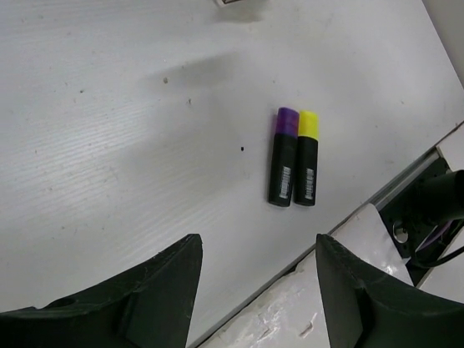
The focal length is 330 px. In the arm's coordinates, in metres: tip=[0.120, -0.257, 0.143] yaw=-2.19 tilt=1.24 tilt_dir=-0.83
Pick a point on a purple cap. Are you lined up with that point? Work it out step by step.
Purple cap: pixel (288, 117)
Going straight down, the gripper lands at: (171, 267)
Offset right in the picture ~ 0.103 m
Offset up in the picture ~ 0.158 m
Picture right, in the arm's axes = (cos(yaw), sin(yaw)) = (cos(-2.19), sin(-2.19)) = (-0.580, -0.814)
Picture up, in the arm's axes = (-sin(yaw), cos(yaw)) = (0.814, -0.580)
Move = offset right * picture right + offset up * picture up = 0.103 * (-0.580, -0.814) + 0.158 * (0.814, -0.580) = (0.069, -0.175) m
Target = tip + move = (0.120, -0.257) + (0.069, -0.175) = (0.189, -0.432) m
Length of the move = sqrt(0.069**2 + (-0.175)**2) = 0.188 m
Lined up (within 0.02 m)? 0.188 >= 0.02, so no
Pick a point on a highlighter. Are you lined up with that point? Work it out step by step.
Highlighter: pixel (309, 125)
Going straight down, the gripper lands at: (171, 267)
Offset right in the picture ~ 0.130 m
Offset up in the picture ~ 0.157 m
Picture right, in the arm's axes = (cos(yaw), sin(yaw)) = (cos(-2.19), sin(-2.19)) = (-0.580, -0.814)
Picture up, in the arm's axes = (-sin(yaw), cos(yaw)) = (0.814, -0.580)
Move = offset right * picture right + offset up * picture up = 0.130 * (-0.580, -0.814) + 0.157 * (0.814, -0.580) = (0.052, -0.197) m
Target = tip + move = (0.120, -0.257) + (0.052, -0.197) = (0.172, -0.454) m
Length of the move = sqrt(0.052**2 + (-0.197)**2) = 0.204 m
Lined up (within 0.02 m)? 0.204 >= 0.02, so no
